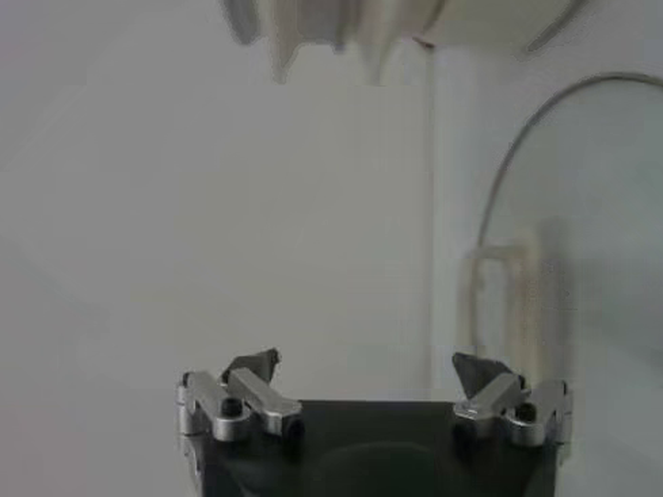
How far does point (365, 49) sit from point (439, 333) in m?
0.380

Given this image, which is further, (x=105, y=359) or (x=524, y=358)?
(x=105, y=359)

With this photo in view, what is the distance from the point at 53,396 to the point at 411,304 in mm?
476

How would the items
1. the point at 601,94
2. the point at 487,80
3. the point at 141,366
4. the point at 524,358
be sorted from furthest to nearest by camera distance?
the point at 141,366 → the point at 487,80 → the point at 524,358 → the point at 601,94

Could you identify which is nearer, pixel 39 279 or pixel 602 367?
pixel 602 367

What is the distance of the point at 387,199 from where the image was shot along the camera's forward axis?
1.965 feet

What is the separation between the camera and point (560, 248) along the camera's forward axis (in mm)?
293

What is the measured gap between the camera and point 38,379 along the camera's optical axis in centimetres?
58.1

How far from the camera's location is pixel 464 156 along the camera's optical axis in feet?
1.529

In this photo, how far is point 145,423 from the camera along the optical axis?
22.75 inches

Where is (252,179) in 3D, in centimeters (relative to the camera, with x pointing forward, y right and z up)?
(60.0, -10.4, 9.2)

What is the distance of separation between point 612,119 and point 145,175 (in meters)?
0.538

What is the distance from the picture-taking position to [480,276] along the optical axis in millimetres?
421

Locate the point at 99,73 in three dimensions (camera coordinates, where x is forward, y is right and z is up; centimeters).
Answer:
(60.6, -30.9, 23.4)

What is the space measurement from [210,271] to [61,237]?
0.199 m

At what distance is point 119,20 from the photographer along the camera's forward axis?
611 millimetres

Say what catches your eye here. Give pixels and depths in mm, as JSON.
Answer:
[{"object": "cover", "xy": [620, 271], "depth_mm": 240}]

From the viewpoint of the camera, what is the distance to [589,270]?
26.5 cm
